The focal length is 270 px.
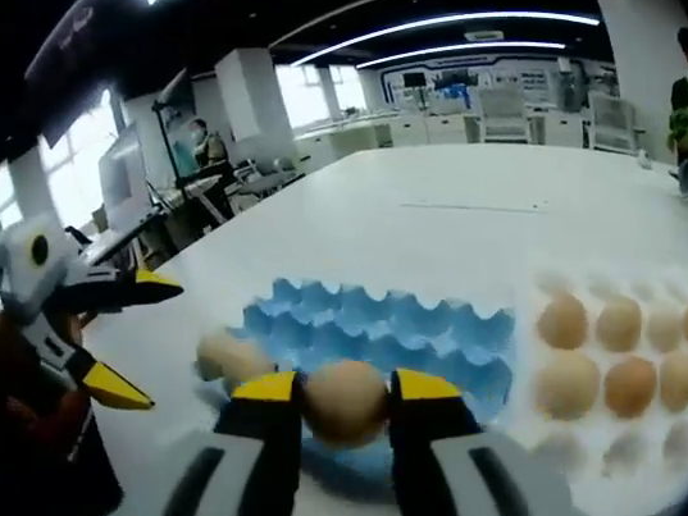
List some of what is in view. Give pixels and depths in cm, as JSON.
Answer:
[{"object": "blue egg tray", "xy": [382, 328], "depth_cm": 18.7}, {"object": "tan egg", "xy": [346, 400], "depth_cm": 10.1}]

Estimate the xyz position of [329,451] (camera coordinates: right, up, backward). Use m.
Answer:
(-0.008, -0.111, -0.125)

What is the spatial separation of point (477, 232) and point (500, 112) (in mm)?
2283

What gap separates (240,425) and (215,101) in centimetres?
545.7

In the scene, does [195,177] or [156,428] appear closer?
[156,428]

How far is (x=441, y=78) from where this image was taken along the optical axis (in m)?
4.361

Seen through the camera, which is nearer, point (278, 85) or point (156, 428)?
point (156, 428)

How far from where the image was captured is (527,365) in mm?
130

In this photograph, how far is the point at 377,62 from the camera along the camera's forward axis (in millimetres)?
5399

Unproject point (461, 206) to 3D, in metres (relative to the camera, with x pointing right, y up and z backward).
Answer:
(0.200, 0.086, -0.421)

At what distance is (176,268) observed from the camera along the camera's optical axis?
0.500 meters

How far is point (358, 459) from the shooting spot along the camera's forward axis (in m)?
0.121

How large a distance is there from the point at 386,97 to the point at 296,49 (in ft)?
8.565

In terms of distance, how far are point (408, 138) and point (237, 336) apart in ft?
8.836

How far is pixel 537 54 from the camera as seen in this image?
3814 mm

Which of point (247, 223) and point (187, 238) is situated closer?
point (247, 223)

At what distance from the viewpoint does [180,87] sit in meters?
1.220

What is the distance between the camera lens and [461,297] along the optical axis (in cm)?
24.7
